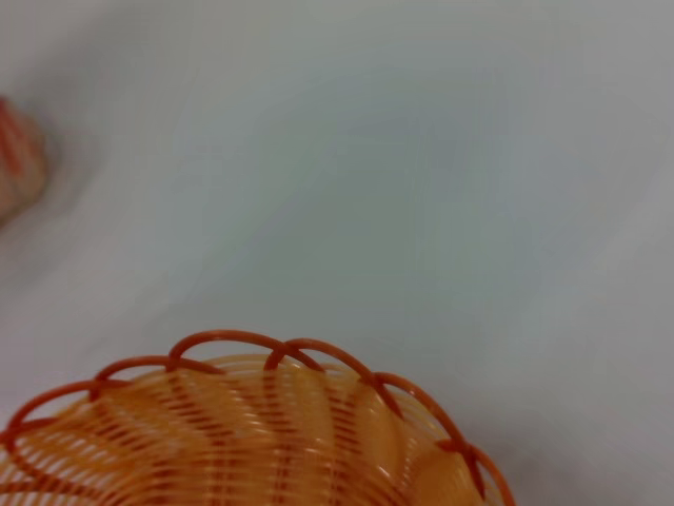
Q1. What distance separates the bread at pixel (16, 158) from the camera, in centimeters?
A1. 30.5

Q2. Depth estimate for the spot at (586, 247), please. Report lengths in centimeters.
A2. 25.0

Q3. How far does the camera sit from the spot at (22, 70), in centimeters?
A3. 36.8

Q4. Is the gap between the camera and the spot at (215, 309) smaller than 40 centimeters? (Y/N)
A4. Y.

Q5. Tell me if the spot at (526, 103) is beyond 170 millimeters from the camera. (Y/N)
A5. Y.

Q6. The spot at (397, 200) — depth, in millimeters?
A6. 277

